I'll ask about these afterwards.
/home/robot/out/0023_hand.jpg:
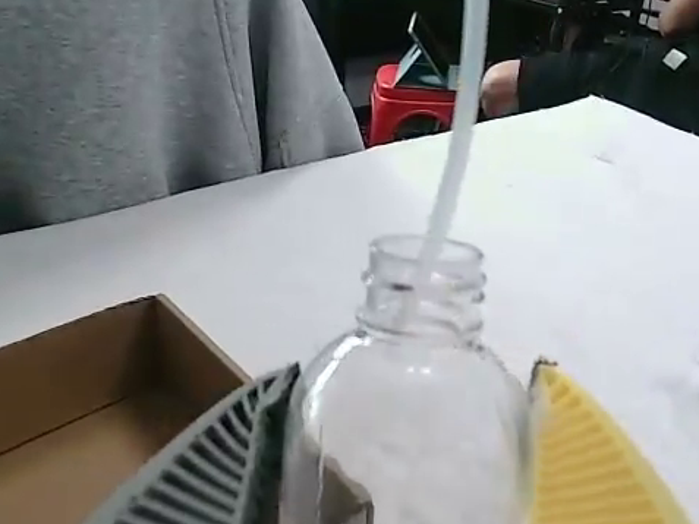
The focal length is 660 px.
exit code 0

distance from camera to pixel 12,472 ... 30.3 centimeters
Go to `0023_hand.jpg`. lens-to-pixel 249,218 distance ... 50.1 centimeters
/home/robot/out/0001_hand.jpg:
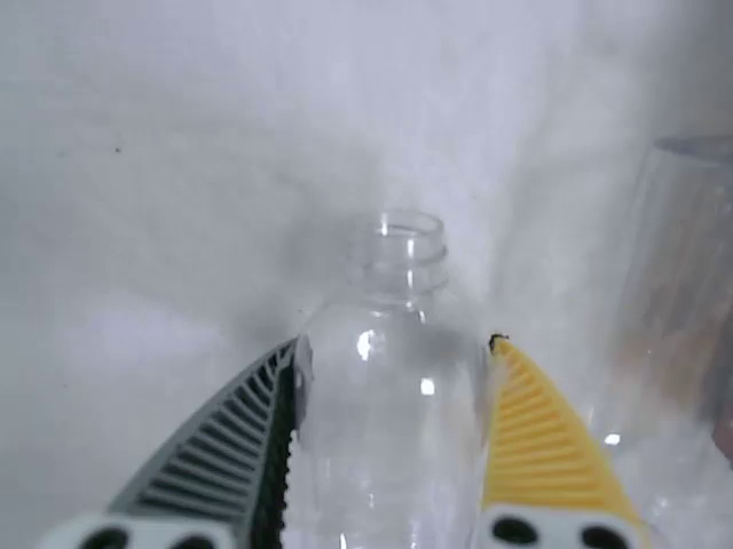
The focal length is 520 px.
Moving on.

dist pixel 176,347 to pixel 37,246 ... 3.9 centimeters
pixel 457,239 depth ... 12.1 centimeters
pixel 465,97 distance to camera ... 10.9 centimeters
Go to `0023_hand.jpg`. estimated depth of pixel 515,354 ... 35.9 centimeters
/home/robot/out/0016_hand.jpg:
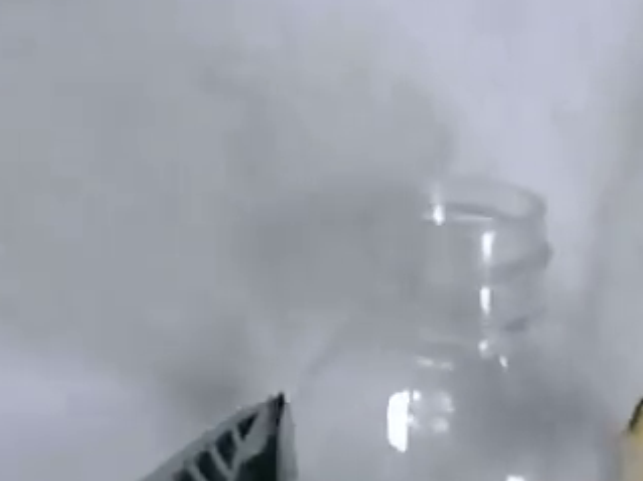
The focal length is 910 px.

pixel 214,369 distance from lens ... 12.8 centimeters
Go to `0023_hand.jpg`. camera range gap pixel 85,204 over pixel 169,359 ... 15.6 centimeters
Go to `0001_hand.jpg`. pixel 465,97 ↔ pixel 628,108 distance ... 3.5 centimeters
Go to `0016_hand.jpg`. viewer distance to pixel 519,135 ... 11.5 centimeters
